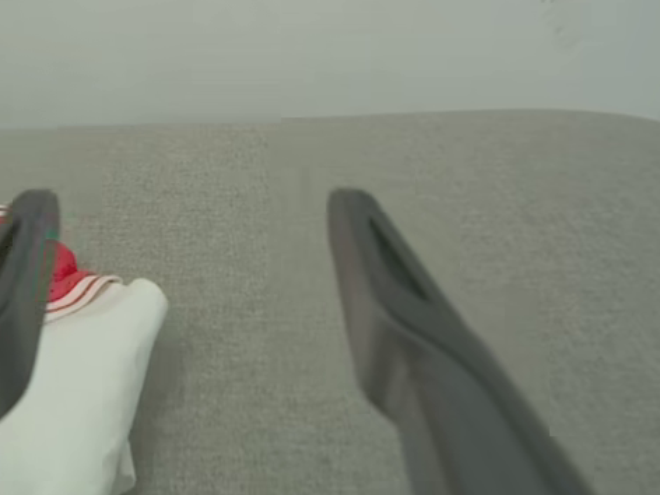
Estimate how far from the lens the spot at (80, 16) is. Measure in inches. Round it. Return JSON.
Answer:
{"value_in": 21}
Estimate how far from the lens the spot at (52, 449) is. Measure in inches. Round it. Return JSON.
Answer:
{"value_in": 7}
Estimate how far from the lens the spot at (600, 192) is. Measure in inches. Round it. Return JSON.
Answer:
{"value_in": 15}
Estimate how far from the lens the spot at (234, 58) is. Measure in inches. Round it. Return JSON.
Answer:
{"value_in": 23}
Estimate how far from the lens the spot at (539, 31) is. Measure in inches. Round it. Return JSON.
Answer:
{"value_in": 25}
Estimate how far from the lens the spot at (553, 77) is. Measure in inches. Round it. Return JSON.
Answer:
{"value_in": 26}
